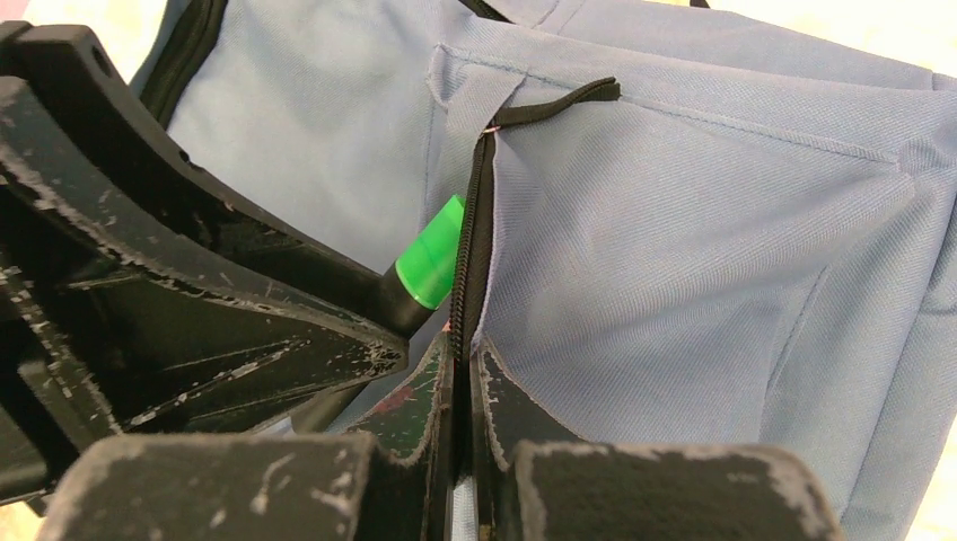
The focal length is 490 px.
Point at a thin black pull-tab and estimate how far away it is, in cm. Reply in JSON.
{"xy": [603, 90], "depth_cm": 24.7}
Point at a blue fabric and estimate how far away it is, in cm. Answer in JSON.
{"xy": [722, 284], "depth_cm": 22.7}
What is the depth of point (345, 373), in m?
0.153
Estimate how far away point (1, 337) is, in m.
0.097
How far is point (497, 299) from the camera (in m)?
0.234
